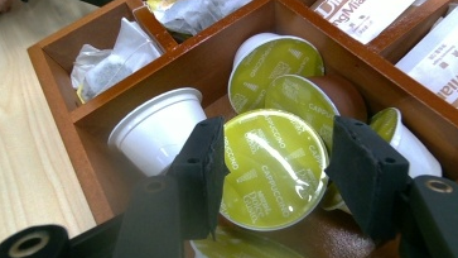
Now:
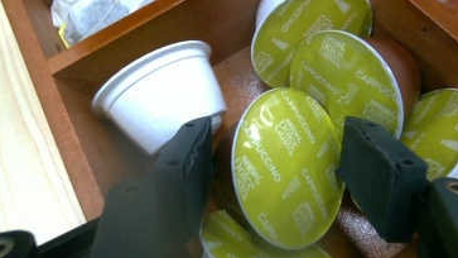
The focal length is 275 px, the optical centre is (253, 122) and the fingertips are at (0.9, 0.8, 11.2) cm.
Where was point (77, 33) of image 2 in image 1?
[91, 91]
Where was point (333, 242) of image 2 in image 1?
[307, 245]
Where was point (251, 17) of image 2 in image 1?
[229, 68]
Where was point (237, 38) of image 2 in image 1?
[220, 85]
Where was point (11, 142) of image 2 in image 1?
[33, 187]
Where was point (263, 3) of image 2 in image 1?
[236, 56]
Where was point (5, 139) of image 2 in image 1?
[27, 185]
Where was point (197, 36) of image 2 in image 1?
[187, 84]
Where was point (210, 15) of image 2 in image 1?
[195, 69]
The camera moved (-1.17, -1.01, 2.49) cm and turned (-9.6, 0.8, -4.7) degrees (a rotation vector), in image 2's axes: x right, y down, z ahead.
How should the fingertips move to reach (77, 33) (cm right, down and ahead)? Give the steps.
In image 1: (91, 91)
Lens distortion: small
Without the rotation = (91, 91) rotated by (9.6, -0.8, 4.7) degrees = (85, 28)
Parallax in x = 85 - 77 = 8 px, too small to triangulate
Depth by eye ≈ 12.4 cm
Right of the camera = (x - centre x) × depth / focal length = (77 - 253) × 12.4 / 275 = -7.9 cm
Down from the camera = (y - centre y) × depth / focal length = (33 - 122) × 12.4 / 275 = -4.0 cm
From the fingertips = (right, down, depth) - fingertips = (-7.9, -4.0, 12.4) - (0.9, 0.8, 11.2) = (-8.8, -4.8, 1.2) cm
Between the fingers? no
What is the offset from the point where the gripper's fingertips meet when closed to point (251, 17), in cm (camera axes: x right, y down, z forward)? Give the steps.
In image 1: (229, 68)
Lens distortion: small
Without the rotation = (229, 68) rotated by (9.6, -0.8, 4.7) degrees = (231, 16)
Parallax in x = 231 - 251 = -20 px
Pixels from centre = 231 - 253 = -22 px
Depth = (focal length × move right - pixels from centre × move ahead) / parallax = (275 × (-1.17) - (-22) × 2.49) / (-20) = (-321.75 - (-54.78)) / (-20) = -266.97 / (-20) = 13.3 cm
Right of the camera = (x - centre x) × depth / focal length = (251 - 253) × 13.3 / 275 = -0.1 cm
Down from the camera = (y - centre y) × depth / focal length = (17 - 122) × 13.3 / 275 = -5.1 cm
From the fingertips = (right, down, depth) - fingertips = (-0.1, -5.1, 13.3) - (0.9, 0.8, 11.2) = (-1.0, -5.9, 2.1) cm
Between the fingers? no
